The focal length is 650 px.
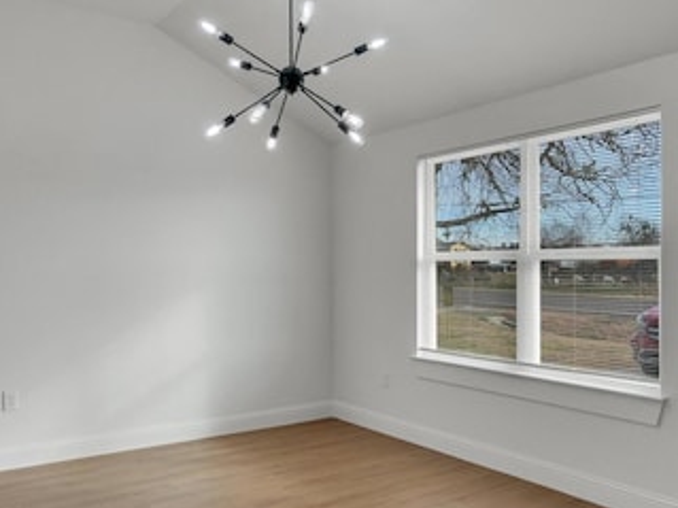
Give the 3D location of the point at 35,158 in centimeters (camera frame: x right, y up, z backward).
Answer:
(-209, 65, -447)

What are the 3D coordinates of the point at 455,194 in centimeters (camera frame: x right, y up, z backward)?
(88, 44, -489)

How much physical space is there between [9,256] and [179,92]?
1.76 m

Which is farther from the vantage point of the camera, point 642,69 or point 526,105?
point 526,105

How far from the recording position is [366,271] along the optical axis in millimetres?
5495

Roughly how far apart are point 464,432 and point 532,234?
147cm

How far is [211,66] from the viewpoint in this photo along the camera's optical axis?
17.2 ft

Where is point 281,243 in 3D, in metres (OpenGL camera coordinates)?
(-0.49, 0.08, -5.58)

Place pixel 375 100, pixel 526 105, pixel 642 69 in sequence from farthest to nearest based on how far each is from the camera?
pixel 375 100, pixel 526 105, pixel 642 69

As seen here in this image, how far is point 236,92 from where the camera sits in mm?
5332

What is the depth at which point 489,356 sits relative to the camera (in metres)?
4.58

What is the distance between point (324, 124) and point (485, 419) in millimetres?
2763

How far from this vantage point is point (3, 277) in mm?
4322

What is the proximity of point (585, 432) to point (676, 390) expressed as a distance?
0.61m

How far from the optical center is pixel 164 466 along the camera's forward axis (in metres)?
4.36

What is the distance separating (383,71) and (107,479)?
3283 mm

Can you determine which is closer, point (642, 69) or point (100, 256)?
point (642, 69)

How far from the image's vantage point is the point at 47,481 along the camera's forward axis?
405cm

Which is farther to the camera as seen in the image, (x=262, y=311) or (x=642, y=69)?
(x=262, y=311)

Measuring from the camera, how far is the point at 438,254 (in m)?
4.99

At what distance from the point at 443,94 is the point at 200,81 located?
1944 mm

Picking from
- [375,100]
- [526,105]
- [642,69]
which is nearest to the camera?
[642,69]

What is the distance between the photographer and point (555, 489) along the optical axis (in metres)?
3.86
